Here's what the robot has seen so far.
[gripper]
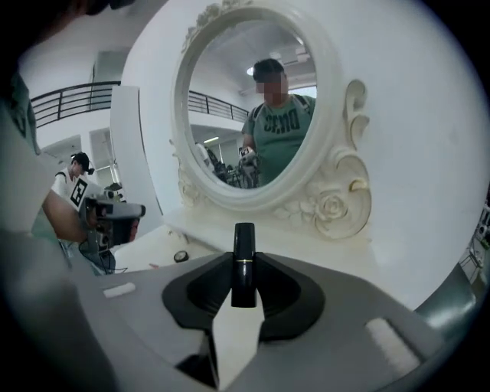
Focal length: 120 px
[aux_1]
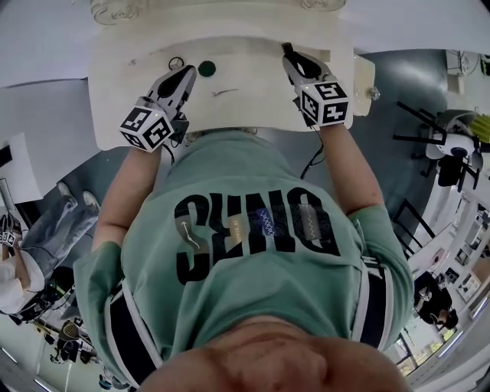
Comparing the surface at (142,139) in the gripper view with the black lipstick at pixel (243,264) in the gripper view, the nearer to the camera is the black lipstick at pixel (243,264) in the gripper view.
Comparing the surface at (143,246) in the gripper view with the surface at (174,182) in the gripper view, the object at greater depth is the surface at (174,182) in the gripper view.
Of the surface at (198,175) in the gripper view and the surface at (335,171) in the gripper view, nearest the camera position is the surface at (335,171) in the gripper view.
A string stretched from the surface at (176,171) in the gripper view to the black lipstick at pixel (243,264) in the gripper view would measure 53.7 cm.
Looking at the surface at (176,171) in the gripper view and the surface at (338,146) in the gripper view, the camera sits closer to the surface at (338,146) in the gripper view.
